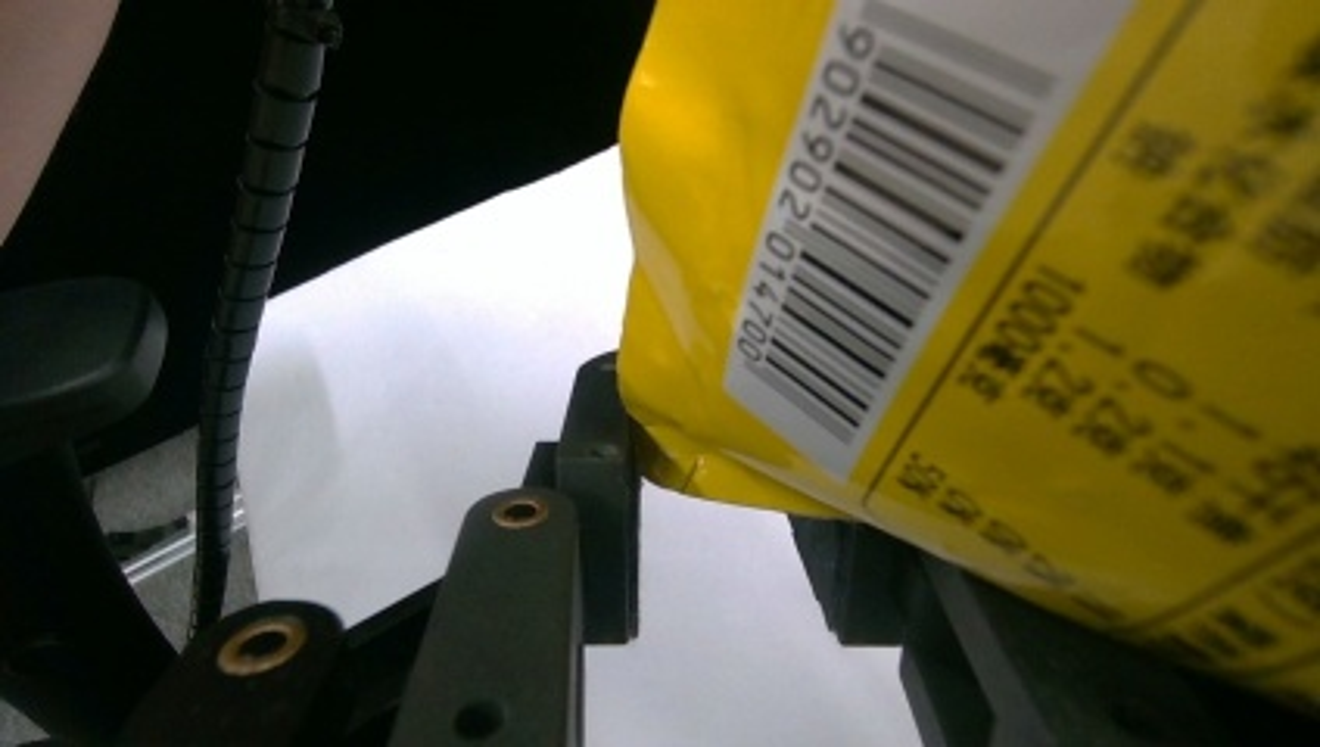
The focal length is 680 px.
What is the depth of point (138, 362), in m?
0.238
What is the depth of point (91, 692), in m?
0.305
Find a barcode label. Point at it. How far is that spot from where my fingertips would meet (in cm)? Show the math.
Where the fingertips would meet: pixel (712, 412), depth ≈ 11.2 cm
Barcode label: pixel (951, 76), depth ≈ 4.4 cm
Forward = object depth - fingertip depth = 4.4 - 11.2 = -6.8 cm
Right of the fingertips ≈ 1.0 cm
Down from the fingertips ≈ -2.6 cm
Straight-line distance = √(forward² + right² + down²) = √((-6.8)² + 1.0² + (-2.6)²) = 7.3 cm
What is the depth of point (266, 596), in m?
0.247
